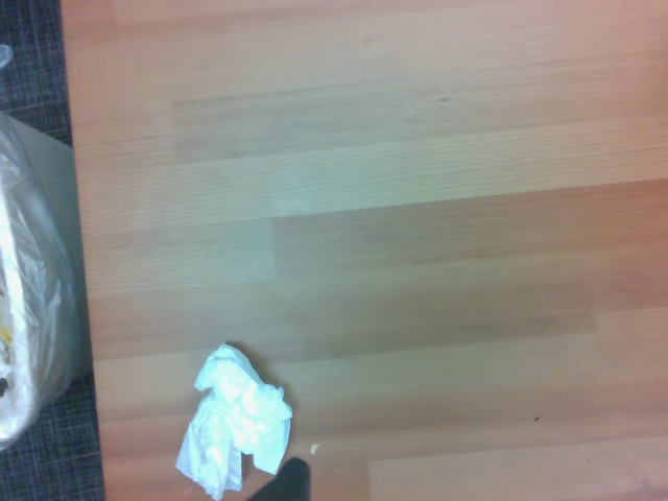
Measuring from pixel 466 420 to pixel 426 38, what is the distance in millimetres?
280

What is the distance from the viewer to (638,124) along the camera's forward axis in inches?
18.13

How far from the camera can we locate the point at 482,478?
0.46 metres

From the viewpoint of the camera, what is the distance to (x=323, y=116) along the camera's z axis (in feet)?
1.50

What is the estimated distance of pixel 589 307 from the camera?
0.46 m

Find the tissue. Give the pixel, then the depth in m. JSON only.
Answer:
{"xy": [235, 418], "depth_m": 0.443}

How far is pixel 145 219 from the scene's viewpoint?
456mm

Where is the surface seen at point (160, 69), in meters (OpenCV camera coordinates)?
(-0.132, -0.134, 0.457)

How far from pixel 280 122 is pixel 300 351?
6.60 inches

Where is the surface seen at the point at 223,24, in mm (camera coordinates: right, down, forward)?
(-86, -167, 457)

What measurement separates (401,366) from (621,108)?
0.25 m

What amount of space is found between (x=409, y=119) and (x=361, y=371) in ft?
0.61

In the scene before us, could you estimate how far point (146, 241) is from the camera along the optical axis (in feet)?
1.50

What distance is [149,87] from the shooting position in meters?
0.46

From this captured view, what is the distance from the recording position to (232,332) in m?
0.46
